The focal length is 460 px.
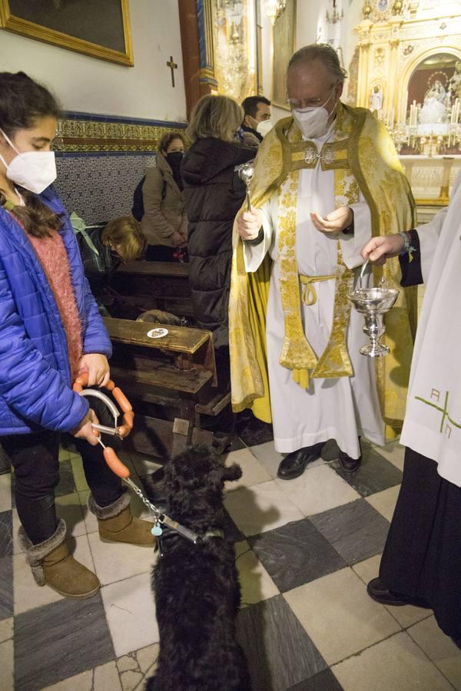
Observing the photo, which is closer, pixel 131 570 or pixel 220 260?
pixel 131 570

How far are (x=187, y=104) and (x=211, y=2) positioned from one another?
1.15m

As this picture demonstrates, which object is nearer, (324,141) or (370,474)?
(324,141)

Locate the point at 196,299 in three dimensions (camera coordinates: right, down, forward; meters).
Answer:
(-0.22, -0.29, 2.92)

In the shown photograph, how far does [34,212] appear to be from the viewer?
1.63 metres

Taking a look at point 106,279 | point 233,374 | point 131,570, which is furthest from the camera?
point 106,279

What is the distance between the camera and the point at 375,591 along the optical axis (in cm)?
191

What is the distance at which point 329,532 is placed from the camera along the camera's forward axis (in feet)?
7.52

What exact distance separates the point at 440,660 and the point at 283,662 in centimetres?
58

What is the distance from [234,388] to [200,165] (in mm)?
1297

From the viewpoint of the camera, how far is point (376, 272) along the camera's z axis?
7.55 feet

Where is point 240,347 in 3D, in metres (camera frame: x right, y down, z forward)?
(0.06, 0.01, 2.54)

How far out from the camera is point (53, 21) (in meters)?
3.53

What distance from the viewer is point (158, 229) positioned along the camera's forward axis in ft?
12.7

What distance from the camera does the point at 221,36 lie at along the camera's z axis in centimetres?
581

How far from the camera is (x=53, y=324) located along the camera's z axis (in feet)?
5.48

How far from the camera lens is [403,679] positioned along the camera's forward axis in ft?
5.35

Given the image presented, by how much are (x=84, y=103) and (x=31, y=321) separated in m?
3.30

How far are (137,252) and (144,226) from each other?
0.91 feet

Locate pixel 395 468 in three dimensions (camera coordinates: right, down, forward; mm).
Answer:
(998, 746, 2756)

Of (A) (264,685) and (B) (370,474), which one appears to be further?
(B) (370,474)

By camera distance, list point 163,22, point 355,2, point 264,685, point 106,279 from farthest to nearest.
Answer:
point 355,2 → point 163,22 → point 106,279 → point 264,685

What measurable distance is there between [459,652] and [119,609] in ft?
4.44
